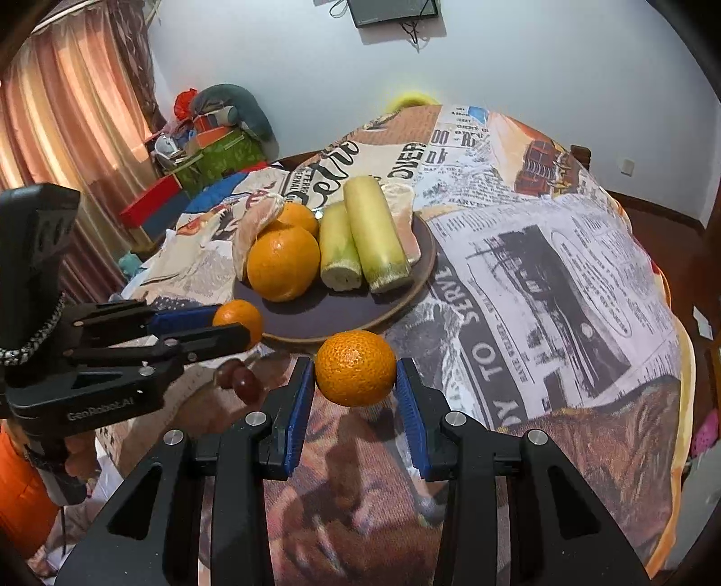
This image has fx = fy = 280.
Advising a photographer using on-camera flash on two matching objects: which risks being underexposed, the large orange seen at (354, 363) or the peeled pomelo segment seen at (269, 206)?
The peeled pomelo segment.

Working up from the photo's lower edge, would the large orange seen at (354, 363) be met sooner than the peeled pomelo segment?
Yes.

